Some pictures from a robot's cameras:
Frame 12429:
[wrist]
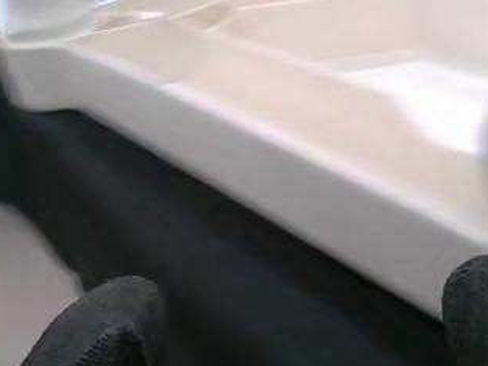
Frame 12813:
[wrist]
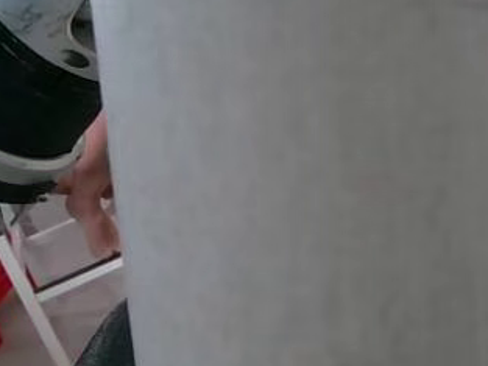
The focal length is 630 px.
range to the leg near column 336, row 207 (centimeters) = 5.5
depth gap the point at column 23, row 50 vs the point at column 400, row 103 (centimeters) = 15.5
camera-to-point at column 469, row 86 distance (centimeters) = 5.5
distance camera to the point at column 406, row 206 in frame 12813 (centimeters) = 5.5
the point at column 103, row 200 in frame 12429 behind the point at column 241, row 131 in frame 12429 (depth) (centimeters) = 3.9
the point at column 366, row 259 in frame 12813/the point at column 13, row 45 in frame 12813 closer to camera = point at column 366, row 259 in frame 12813
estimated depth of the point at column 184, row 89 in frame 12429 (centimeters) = 26.3
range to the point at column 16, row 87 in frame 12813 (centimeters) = 21.7
